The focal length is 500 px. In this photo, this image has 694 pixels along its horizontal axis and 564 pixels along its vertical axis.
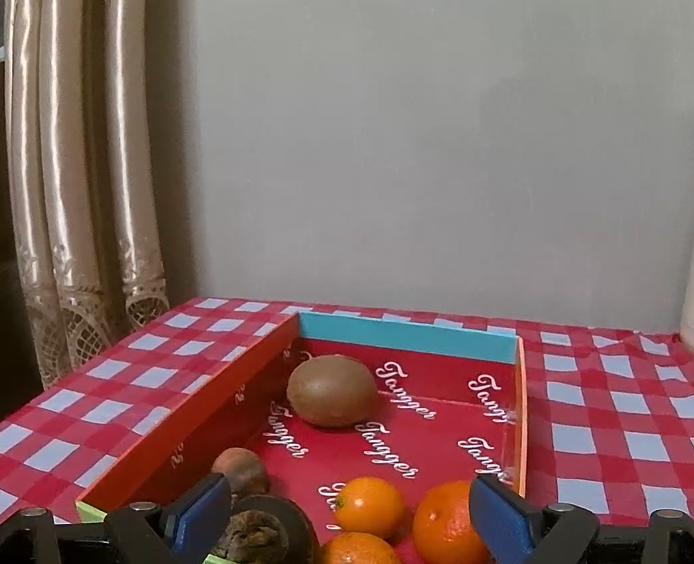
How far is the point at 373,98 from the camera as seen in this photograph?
0.55 meters

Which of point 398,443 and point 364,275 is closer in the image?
point 398,443

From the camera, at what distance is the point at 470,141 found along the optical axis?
535 millimetres

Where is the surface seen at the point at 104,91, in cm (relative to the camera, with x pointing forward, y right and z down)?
(55.7, -30.6, -25.6)

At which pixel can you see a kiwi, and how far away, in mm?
(331, 390), 305 mm

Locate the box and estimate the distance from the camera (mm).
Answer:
(192, 419), 245 mm

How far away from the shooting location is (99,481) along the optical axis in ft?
0.57

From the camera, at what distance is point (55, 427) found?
0.32 meters

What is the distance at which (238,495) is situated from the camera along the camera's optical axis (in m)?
0.23

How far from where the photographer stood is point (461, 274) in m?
0.57

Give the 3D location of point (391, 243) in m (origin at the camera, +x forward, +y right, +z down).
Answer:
(0.589, 0.052, -0.046)

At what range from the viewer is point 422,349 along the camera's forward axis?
0.35 meters

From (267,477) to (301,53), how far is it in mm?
498

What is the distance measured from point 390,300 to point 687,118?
1.393ft

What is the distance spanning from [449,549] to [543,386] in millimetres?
228

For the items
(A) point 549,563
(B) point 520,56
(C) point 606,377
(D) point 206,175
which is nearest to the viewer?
(A) point 549,563

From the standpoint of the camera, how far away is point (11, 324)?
2.017 feet

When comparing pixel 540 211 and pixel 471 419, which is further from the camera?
pixel 540 211

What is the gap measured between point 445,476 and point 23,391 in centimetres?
66.5
